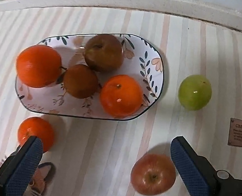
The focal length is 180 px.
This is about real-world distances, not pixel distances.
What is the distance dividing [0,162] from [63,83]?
222 millimetres

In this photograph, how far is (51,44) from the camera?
0.326 metres

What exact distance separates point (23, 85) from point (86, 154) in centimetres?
18.2

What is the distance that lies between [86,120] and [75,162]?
0.074 meters

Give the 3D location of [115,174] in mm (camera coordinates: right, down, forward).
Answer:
(-7, 122, 262)

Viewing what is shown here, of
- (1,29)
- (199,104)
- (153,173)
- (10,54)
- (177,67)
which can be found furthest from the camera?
(1,29)

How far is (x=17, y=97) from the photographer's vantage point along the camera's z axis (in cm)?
32.2

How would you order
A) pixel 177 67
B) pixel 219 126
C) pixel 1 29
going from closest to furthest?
pixel 219 126 < pixel 177 67 < pixel 1 29

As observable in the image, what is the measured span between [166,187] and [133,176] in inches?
1.86

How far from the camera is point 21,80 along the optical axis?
26.5cm

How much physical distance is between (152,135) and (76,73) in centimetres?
15.3

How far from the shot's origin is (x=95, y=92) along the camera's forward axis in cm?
27.4

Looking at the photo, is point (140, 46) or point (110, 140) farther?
point (140, 46)

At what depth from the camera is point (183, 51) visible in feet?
1.033

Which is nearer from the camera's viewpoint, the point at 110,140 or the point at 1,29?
the point at 110,140

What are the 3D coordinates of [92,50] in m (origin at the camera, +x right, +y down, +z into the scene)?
(-0.042, -0.073, 0.260)

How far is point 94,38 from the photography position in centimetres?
27.0

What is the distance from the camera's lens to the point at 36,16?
0.389 meters

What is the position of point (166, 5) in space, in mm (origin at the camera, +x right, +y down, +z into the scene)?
(100, -194, 326)

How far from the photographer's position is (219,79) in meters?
0.291

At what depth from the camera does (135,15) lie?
0.351 m

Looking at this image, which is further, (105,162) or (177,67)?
(177,67)

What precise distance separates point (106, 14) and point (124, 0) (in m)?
0.051
